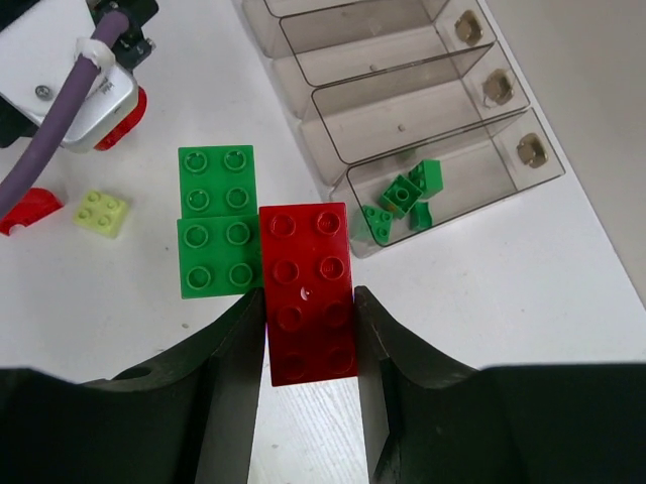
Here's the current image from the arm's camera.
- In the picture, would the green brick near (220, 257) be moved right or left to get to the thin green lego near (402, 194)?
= right
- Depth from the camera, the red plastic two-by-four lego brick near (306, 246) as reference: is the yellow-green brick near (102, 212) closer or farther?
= farther
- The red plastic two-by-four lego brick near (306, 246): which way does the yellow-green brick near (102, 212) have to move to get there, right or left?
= right
